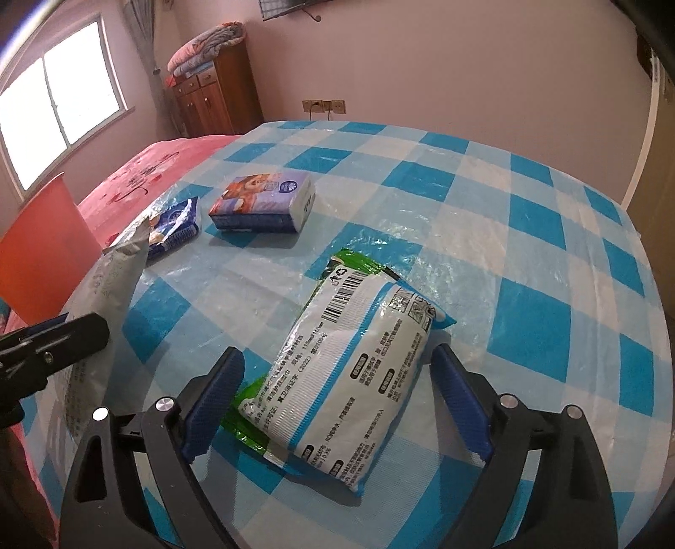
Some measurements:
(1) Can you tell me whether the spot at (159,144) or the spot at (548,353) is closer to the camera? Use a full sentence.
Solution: Of the spot at (159,144) and the spot at (548,353), the one in front from the camera's view is the spot at (548,353).
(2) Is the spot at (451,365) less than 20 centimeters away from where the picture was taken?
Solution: Yes
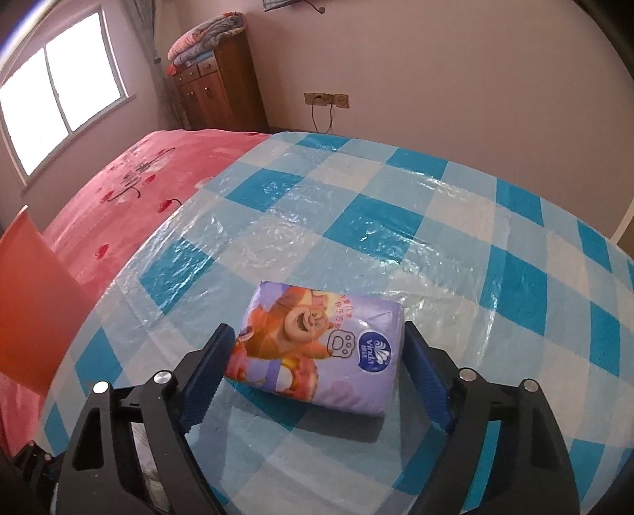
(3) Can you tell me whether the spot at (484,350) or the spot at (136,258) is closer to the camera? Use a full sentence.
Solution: Of the spot at (484,350) and the spot at (136,258), the one in front from the camera's view is the spot at (484,350).
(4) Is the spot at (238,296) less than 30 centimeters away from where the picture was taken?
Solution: Yes
